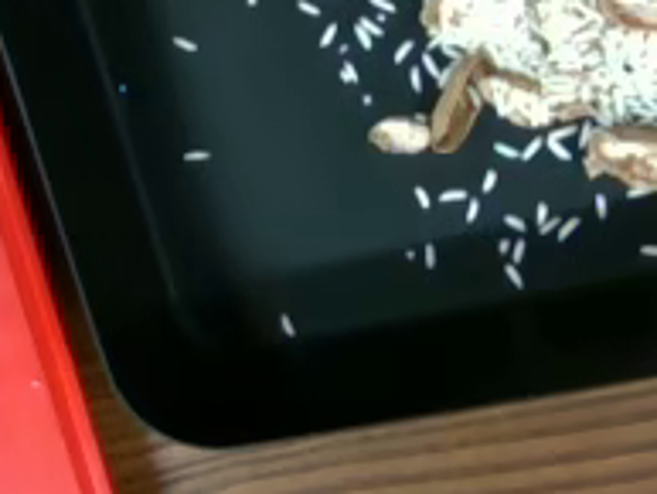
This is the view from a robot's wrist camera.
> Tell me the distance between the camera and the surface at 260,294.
30.3 cm
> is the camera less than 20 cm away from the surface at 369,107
no
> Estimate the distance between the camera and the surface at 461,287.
29.9 cm
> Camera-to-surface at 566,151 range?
28.5 cm
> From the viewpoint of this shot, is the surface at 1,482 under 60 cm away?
yes
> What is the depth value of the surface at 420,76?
28.1 cm
